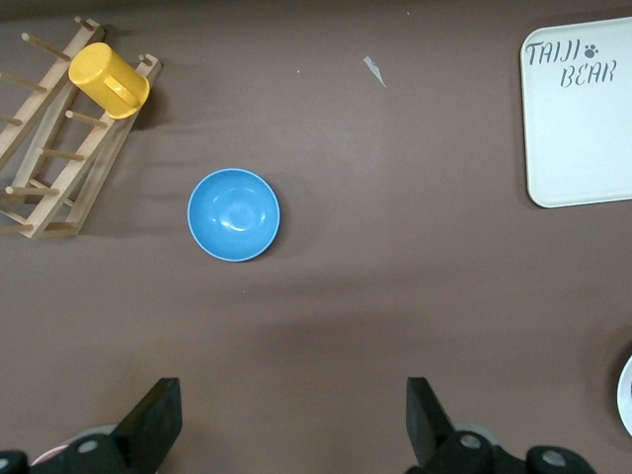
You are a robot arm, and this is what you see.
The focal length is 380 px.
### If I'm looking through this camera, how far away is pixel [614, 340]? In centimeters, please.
60 cm.

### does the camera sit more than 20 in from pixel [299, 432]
Yep.

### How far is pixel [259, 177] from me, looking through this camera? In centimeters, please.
55 cm.

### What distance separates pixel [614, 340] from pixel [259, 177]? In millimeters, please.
612 mm.

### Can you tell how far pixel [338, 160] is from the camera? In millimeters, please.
589 mm.

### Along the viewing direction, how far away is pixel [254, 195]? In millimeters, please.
583 mm.

